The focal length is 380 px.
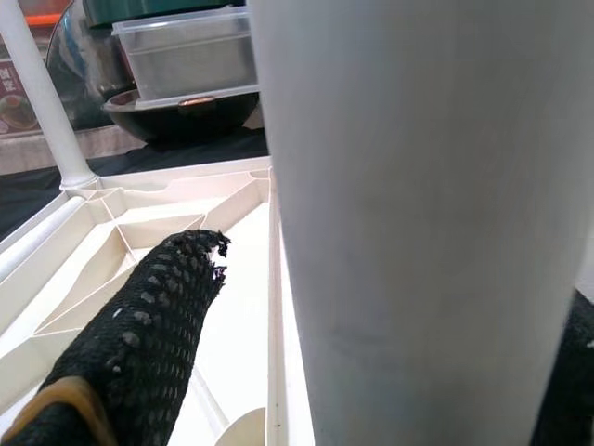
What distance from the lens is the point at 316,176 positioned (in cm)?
5.1

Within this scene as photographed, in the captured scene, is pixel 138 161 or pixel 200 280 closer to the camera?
pixel 200 280

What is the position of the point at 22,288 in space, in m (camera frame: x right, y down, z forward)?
(-0.219, 0.054, 0.295)

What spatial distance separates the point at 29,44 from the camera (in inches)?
17.82

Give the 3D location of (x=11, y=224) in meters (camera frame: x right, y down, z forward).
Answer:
(-0.309, 0.004, 0.401)

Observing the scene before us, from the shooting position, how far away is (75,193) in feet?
1.443

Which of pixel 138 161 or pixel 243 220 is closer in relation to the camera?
pixel 243 220

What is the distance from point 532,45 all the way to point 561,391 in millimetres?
54

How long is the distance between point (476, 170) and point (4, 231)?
47.5 cm

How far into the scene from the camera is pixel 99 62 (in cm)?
74.1

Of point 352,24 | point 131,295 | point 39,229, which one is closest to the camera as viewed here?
point 352,24

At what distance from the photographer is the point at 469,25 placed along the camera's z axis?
0.121ft

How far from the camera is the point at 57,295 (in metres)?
0.290

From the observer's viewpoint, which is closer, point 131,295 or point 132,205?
point 131,295

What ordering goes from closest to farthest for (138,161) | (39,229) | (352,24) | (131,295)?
(352,24), (131,295), (39,229), (138,161)

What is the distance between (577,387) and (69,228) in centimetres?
41.0

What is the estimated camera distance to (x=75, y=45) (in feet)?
2.362

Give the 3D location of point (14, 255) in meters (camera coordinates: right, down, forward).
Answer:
(-0.257, 0.032, 0.336)

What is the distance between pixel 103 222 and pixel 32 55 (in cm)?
25.0

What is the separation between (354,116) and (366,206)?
0.038ft

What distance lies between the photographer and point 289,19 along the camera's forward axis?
4.3 cm

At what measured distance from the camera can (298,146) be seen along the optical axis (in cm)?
5.1
